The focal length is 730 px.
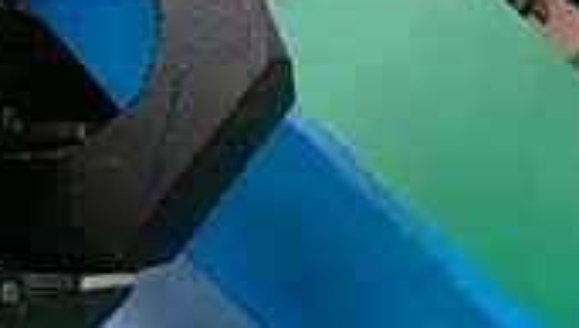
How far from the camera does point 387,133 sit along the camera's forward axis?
53.9cm

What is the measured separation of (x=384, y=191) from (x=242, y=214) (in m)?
0.065

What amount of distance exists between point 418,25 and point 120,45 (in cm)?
42.8

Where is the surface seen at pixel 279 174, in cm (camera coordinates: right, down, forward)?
(-0.3, 0.5, 31.7)

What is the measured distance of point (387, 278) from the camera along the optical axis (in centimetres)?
30.9

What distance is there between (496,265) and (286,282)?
0.740ft

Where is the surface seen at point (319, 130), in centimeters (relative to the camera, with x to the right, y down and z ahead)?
(1.4, -1.4, 31.2)

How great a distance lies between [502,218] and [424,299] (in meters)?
0.272

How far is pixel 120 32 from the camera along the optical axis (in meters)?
0.342

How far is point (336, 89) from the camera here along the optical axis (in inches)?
21.34

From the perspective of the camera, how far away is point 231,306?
0.346m

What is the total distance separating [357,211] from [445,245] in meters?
0.041

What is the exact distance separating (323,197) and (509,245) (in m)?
0.271

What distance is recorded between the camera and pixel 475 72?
715 mm

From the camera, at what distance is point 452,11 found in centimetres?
79.2

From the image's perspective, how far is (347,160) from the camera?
0.309 m

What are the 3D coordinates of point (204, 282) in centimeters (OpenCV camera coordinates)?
(-3.7, 5.5, 34.7)

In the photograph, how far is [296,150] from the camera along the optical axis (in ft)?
1.014
